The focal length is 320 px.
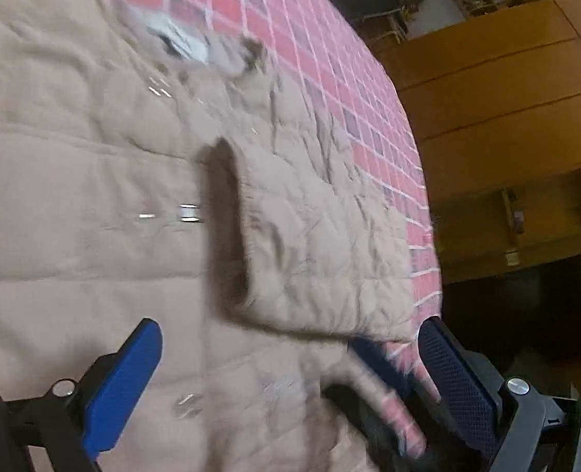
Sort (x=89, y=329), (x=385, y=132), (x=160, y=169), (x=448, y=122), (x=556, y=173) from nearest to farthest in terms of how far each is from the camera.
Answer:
(x=89, y=329)
(x=160, y=169)
(x=385, y=132)
(x=556, y=173)
(x=448, y=122)

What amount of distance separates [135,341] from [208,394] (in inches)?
2.89

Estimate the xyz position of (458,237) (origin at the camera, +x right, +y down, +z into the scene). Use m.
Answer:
(0.959, 0.015, 1.664)

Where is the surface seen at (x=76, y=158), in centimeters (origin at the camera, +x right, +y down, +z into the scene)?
(-9.2, -3.3, 11.3)

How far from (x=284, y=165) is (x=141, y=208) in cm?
10.9

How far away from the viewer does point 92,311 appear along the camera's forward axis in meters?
0.113

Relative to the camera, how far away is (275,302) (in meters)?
0.181

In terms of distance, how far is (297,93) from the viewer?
27.3cm

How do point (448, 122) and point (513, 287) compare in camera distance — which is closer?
point (448, 122)

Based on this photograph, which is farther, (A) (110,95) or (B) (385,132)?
(B) (385,132)

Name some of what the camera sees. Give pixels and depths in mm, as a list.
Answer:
- folded sleeve (316, 239): 228 mm
- jacket (30, 187): 95 mm

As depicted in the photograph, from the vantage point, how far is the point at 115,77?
130mm

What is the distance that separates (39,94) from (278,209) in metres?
0.152

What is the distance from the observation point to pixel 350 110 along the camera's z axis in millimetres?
426

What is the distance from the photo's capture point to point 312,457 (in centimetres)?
19.9

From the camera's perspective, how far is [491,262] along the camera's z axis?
1.715m

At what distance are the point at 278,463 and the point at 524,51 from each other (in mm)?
2069

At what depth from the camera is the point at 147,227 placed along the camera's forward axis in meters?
0.142
